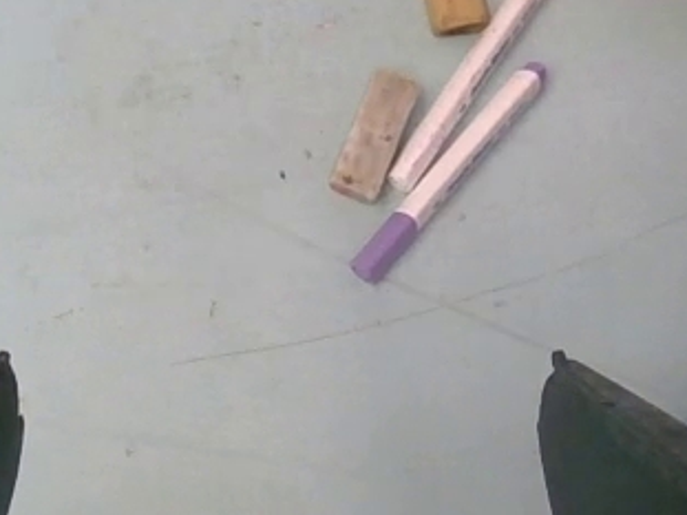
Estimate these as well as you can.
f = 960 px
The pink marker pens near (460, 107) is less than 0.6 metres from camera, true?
Yes
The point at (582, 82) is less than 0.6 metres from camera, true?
Yes
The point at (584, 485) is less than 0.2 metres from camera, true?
Yes
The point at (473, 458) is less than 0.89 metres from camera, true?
Yes
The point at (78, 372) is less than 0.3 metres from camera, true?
No
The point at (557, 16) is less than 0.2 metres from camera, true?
No
